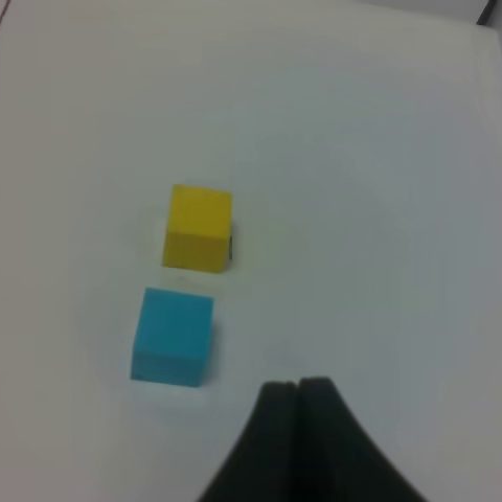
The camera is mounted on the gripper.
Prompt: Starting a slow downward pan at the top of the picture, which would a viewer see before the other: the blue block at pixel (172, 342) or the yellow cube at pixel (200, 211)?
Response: the yellow cube

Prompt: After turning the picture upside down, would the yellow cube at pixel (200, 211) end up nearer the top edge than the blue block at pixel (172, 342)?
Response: no

